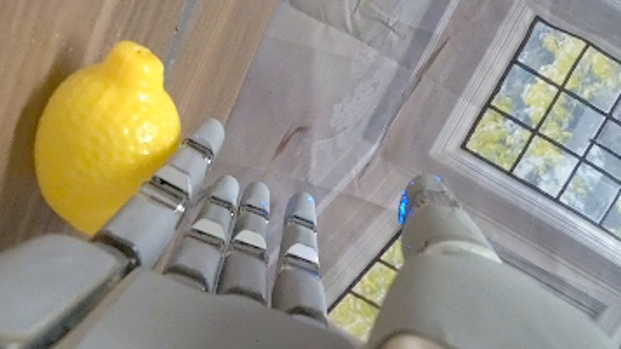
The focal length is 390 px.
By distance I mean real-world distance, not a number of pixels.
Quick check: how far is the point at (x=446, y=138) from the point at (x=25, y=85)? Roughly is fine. 18 in
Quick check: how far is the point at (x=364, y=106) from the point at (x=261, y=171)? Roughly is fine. 6 in
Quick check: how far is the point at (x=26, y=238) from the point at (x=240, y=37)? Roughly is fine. 11 in
